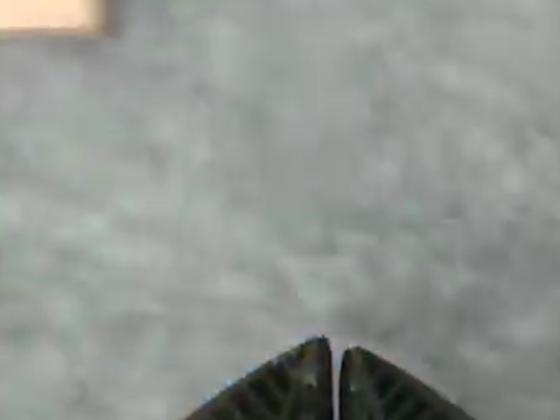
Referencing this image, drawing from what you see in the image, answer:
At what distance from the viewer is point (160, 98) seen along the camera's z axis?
0.133m

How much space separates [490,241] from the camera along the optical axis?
0.135 metres

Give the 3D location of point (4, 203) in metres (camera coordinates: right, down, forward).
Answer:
(-0.046, -0.001, 0.133)

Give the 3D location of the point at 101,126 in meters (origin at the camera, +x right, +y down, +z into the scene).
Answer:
(-0.030, -0.014, 0.133)

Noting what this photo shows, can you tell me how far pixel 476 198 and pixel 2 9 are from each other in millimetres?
84

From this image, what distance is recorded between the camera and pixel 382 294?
135 mm

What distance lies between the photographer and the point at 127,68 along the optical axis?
0.132 m

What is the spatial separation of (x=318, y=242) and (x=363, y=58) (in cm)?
3.4

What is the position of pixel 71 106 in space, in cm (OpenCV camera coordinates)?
(-3.5, -1.7, 13.2)

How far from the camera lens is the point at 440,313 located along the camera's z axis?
5.34 inches

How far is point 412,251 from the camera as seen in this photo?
0.135 m

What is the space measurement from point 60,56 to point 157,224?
1.26 inches

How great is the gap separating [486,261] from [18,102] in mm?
86

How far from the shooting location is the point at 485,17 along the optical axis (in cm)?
13.3

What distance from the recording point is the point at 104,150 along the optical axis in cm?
13.3

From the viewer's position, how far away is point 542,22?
0.438ft

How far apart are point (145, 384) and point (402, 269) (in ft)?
0.164

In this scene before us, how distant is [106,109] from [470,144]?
6.4 centimetres
